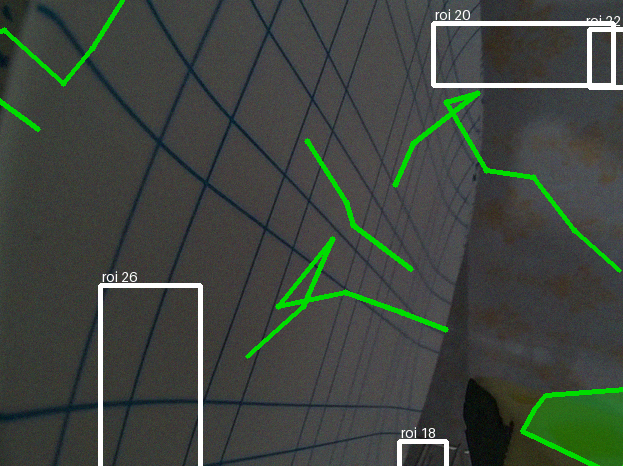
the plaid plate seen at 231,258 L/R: left
